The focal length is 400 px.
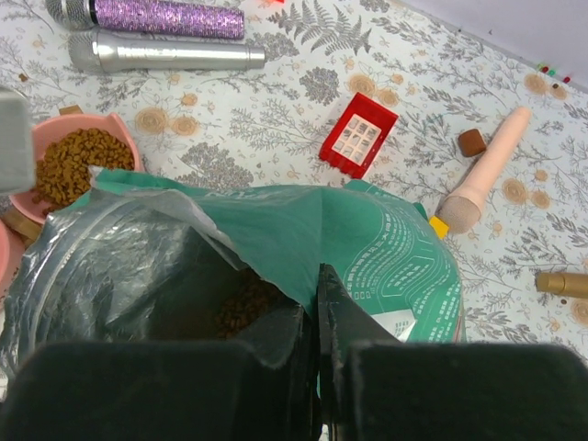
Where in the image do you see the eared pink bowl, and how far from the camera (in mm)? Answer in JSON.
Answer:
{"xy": [77, 160], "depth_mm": 428}

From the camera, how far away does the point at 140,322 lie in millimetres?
196

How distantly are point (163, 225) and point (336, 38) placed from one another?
492mm

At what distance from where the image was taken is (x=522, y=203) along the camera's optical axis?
21.09 inches

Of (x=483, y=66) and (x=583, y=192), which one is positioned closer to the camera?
(x=583, y=192)

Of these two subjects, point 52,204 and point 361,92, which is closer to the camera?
point 52,204

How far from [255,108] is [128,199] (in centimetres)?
38.1

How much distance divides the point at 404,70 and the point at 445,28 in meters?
0.120

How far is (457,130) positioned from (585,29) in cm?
24.9

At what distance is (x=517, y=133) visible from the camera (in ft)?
1.759

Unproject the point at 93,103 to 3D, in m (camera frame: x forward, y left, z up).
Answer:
(0.507, 0.248, 0.145)

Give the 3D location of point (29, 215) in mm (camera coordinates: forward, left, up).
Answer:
(403, 258, 5)

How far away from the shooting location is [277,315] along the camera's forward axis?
96 millimetres

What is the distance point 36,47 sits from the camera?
1.715 feet

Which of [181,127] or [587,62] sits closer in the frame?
[181,127]

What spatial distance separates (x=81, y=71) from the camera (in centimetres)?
51.9

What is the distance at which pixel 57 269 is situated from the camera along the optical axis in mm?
184

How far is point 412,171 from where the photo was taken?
0.530 meters
